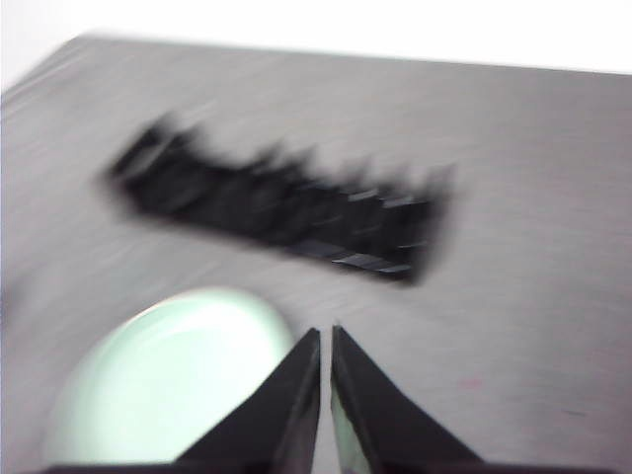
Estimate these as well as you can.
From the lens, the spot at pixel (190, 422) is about 16.1 in away.
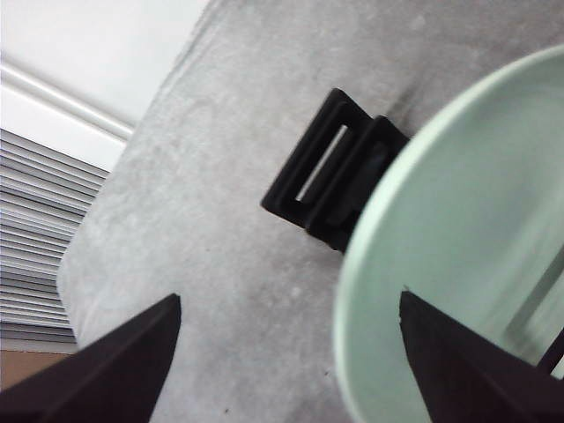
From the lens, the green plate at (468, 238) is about 6.8 in away.
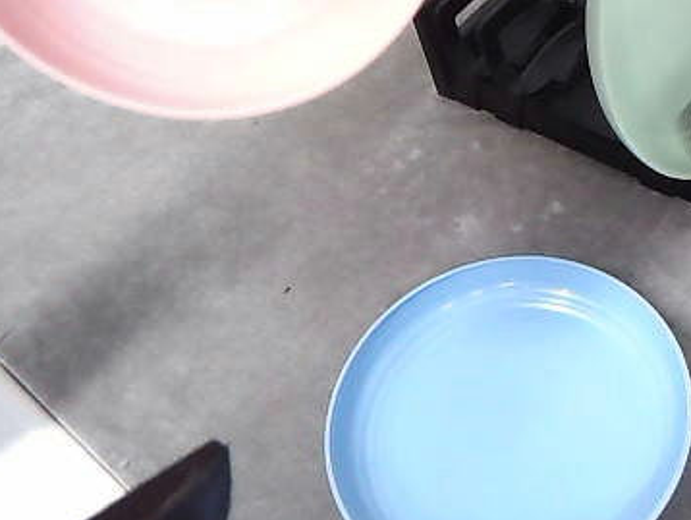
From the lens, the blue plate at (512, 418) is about 18.5 in away.
